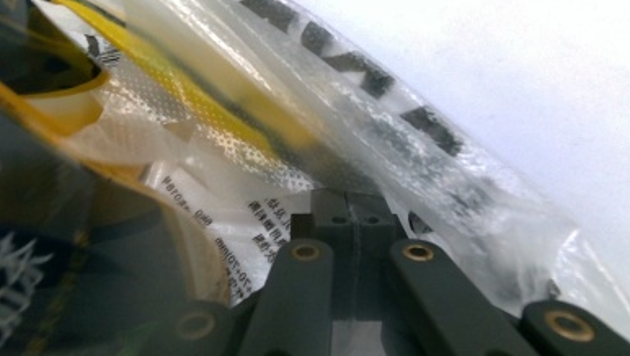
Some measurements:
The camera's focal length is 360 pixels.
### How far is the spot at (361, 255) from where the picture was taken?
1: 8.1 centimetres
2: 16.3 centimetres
1

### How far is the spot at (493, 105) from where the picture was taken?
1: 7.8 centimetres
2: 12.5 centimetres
2

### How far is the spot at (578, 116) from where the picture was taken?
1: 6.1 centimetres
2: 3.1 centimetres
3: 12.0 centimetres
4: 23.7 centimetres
3

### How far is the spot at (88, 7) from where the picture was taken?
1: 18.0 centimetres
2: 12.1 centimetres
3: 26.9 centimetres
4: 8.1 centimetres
2

